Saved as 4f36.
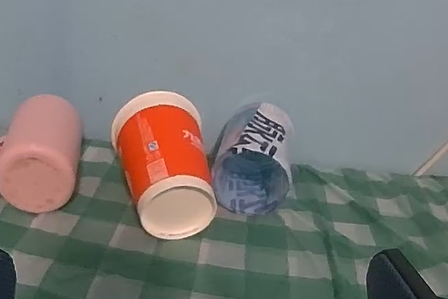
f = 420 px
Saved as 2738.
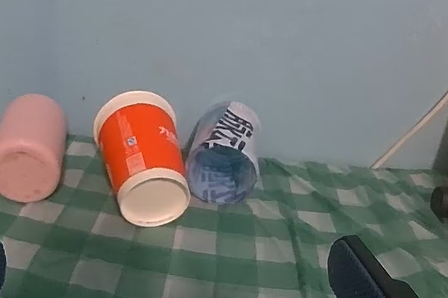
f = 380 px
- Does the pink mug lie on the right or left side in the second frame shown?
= left
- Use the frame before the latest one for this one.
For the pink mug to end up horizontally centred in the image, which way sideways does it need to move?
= right
